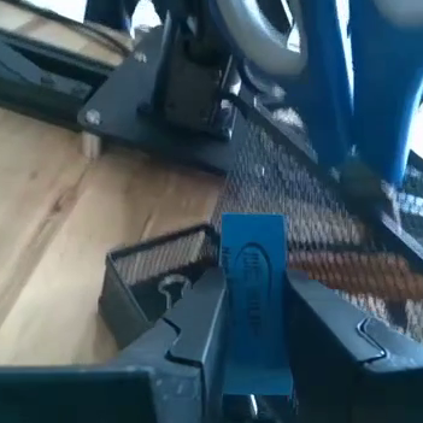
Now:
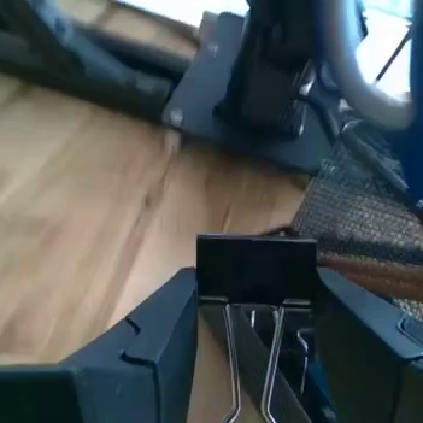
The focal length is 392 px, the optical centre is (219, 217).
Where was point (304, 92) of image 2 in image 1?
[233, 92]
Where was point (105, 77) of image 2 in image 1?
[15, 77]
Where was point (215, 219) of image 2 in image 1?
[134, 225]
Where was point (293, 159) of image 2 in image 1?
[222, 164]
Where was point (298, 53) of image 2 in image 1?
[217, 47]
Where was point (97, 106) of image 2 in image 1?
[8, 110]
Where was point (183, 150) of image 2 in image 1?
[103, 155]
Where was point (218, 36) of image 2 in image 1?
[148, 44]
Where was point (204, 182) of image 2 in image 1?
[124, 187]
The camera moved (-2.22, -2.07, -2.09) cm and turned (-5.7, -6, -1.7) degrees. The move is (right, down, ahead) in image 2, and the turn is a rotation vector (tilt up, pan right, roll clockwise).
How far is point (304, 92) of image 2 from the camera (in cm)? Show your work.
Match in image 1: (233, 92)
Lens distortion: small
Without the rotation = (233, 92) rotated by (5.7, 6, 1.7) degrees = (280, 47)
Parallax in y = 47 - 92 = -45 px
Pixels from centre = 47 - 217 = -170 px
Depth = (focal length * move down - pixels from centre * move ahead) / parallax = (392 * (-2.07) - (-170) * (-2.09)) / (-45) = (-811.44 - 355.3) / (-45) = -1166.74 / (-45) = 25.9 cm
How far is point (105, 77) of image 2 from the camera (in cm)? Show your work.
Match in image 1: (15, 77)
Lens distortion: small
Without the rotation = (15, 77) rotated by (5.7, 6, 1.7) degrees = (62, 34)
Parallax in x = 62 - 105 = -43 px
Pixels from centre = 62 - 219 = -157 px
Depth = (focal length * move right - pixels from centre * move ahead) / parallax = (392 * (-2.22) - (-157) * (-2.09)) / (-43) = (-870.24 - 328.13) / (-43) = -1198.37 / (-43) = 27.9 cm
